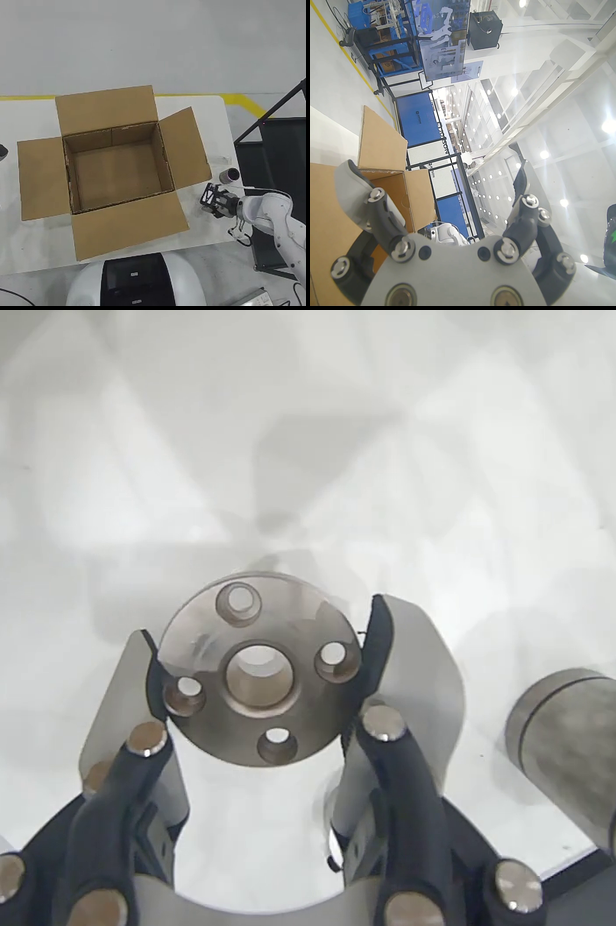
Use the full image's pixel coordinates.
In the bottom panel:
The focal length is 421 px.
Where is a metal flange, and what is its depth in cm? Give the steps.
Pixel: (259, 691)
Edge pixels: (259, 572), (259, 766)
Span in pixels = 766 - 572 = 194 px
Real span ~ 5.2 cm
Depth = focal length * real span / span in pixels = 421 * 5.2 / 194 = 11.3 cm
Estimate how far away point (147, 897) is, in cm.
6.1
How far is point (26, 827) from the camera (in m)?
0.18
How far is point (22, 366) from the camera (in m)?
0.14
